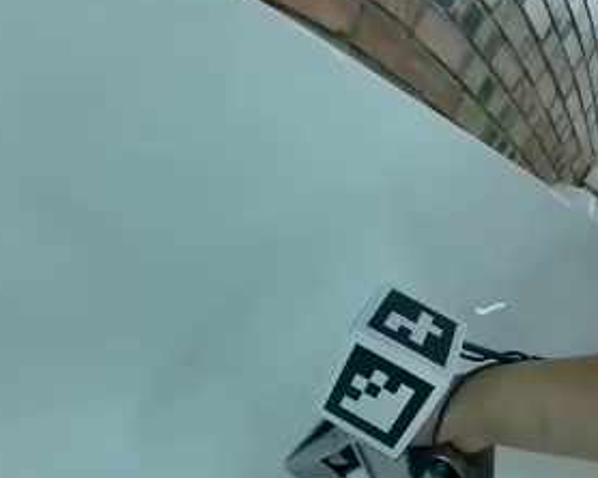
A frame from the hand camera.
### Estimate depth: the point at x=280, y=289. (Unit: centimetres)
Around 36.8 cm

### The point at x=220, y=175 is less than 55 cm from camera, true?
Yes

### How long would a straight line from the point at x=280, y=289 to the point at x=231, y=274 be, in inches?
Around 2.4 in

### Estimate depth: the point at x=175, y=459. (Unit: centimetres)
Around 27.9 cm

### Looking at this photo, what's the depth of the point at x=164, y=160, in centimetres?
Around 26.9 cm

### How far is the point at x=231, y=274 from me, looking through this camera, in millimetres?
Around 341 mm

